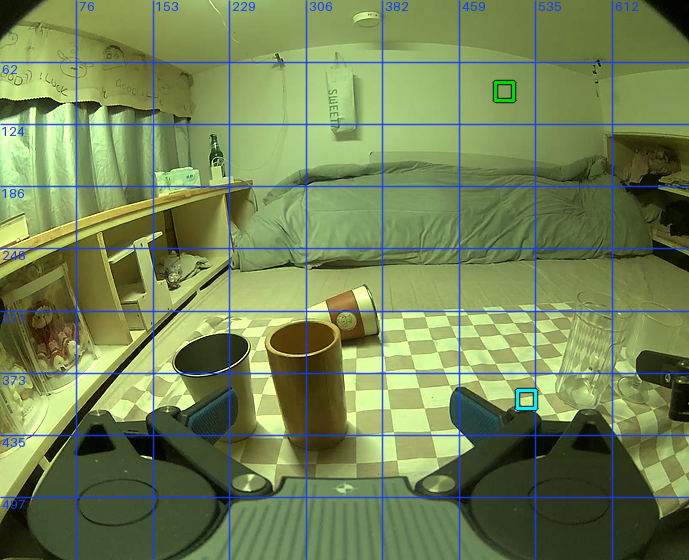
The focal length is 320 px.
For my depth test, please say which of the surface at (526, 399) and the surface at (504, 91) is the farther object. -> The surface at (504, 91).
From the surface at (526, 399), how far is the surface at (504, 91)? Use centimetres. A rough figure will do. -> 153 centimetres.
